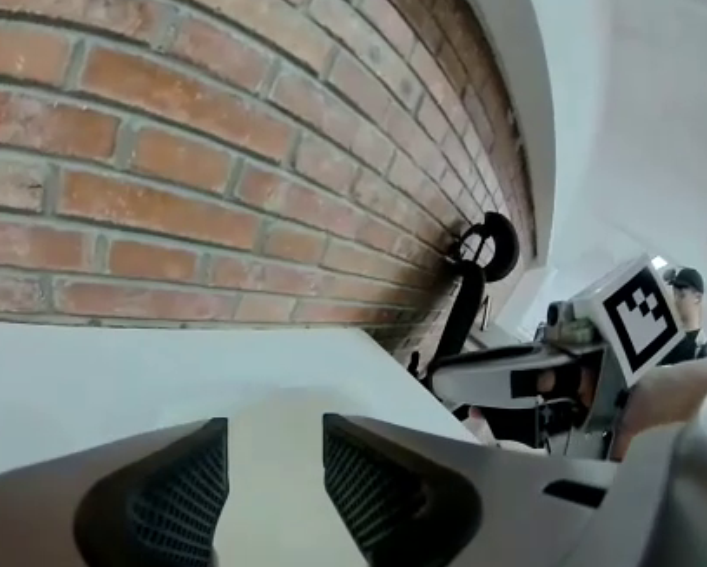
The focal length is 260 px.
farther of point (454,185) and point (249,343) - point (454,185)
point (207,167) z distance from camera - 235 millimetres
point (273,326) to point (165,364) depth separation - 189 millimetres
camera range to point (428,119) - 445 millimetres
